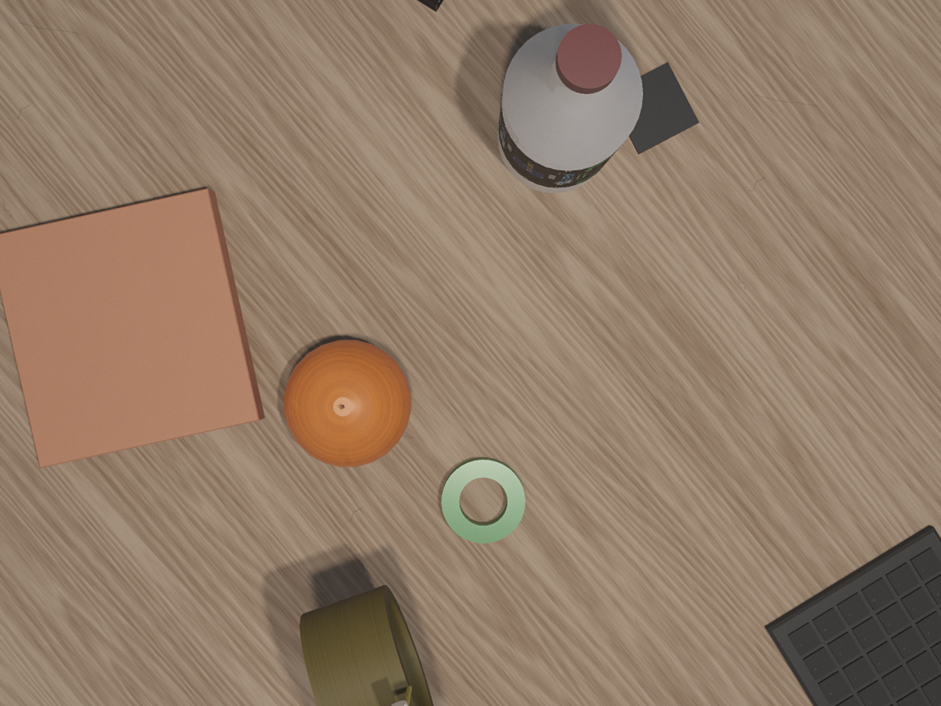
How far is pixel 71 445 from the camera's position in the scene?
3.164ft

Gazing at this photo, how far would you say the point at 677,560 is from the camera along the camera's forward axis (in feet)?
3.258

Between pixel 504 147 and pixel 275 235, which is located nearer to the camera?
pixel 504 147

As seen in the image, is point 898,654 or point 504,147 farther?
point 898,654

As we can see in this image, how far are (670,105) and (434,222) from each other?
17.6cm

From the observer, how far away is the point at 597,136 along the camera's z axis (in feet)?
2.554

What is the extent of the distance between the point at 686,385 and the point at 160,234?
1.189 ft

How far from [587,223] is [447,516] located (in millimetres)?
216

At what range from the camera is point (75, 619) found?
3.264ft

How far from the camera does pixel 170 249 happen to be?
37.85 inches

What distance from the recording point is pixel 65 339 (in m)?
0.963

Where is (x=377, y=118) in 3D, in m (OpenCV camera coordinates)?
(-0.062, -0.157, 0.987)

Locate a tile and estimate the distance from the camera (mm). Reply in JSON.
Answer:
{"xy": [661, 110], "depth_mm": 983}

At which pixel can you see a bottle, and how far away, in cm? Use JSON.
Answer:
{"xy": [567, 106], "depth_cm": 74.7}

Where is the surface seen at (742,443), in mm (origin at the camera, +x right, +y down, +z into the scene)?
(183, 61, 991)

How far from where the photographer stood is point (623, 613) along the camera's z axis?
99.4 centimetres

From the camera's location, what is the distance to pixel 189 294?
3.156ft

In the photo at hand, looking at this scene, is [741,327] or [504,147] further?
[741,327]

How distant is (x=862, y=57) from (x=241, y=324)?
45.0cm
